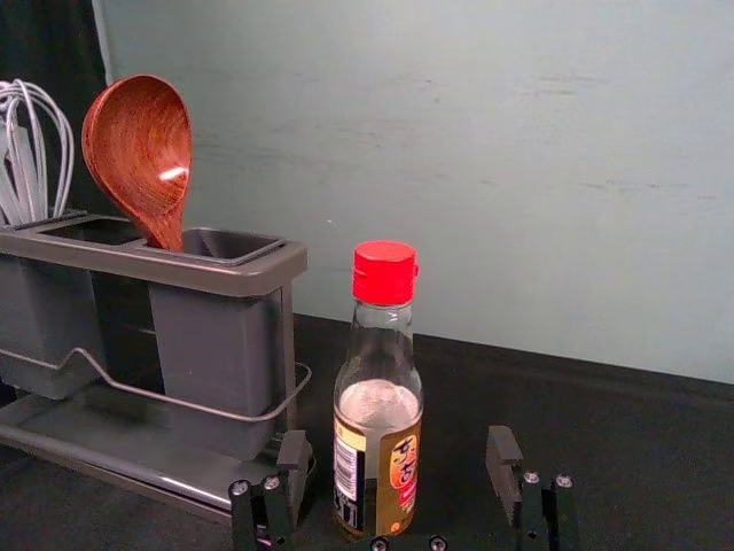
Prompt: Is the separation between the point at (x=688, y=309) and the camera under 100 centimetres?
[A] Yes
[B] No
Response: A

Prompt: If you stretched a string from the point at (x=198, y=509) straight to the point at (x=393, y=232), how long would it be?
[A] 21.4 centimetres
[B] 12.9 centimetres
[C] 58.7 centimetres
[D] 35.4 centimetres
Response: C

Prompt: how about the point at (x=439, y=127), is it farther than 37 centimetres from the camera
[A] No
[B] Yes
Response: B

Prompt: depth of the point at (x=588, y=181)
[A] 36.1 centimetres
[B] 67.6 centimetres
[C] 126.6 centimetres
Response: B

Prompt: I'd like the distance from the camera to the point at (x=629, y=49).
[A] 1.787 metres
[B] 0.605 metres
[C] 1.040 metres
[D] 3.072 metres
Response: B

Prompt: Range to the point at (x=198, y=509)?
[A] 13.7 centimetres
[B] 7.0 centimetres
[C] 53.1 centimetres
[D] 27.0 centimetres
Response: D

